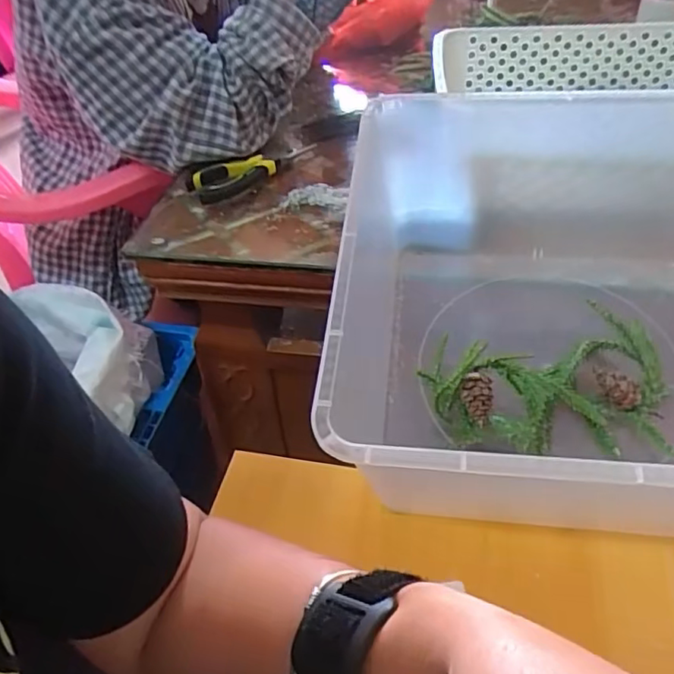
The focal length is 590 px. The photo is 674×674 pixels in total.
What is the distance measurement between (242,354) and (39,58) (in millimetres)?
430

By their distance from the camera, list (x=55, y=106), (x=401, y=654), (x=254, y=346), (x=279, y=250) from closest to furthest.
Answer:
(x=401, y=654) < (x=279, y=250) < (x=254, y=346) < (x=55, y=106)

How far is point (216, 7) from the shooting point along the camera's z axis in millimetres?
828

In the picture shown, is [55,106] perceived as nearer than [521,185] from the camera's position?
No

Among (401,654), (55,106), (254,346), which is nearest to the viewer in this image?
(401,654)

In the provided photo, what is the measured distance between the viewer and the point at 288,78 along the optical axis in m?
0.690

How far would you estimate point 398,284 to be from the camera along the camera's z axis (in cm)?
52.6

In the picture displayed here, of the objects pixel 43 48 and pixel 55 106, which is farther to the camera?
pixel 55 106

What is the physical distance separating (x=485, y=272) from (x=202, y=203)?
1.037ft

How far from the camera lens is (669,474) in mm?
260

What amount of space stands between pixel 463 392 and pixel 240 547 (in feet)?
0.673

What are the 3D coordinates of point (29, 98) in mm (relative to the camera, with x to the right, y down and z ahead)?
(-418, -325, 808)

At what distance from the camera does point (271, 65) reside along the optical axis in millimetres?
659

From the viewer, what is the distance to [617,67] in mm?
679

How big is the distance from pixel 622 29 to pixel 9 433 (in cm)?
71.8

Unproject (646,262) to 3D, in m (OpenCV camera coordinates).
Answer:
(0.270, -0.065, 0.519)

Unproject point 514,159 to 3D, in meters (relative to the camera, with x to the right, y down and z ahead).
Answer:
(0.142, -0.143, 0.476)

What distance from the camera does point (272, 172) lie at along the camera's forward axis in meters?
0.686

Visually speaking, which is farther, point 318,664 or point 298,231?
point 298,231

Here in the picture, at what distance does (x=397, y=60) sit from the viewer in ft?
2.996

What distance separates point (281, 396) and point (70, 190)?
0.443 metres

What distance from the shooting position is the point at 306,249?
1.900ft

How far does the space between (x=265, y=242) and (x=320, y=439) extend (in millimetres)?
351
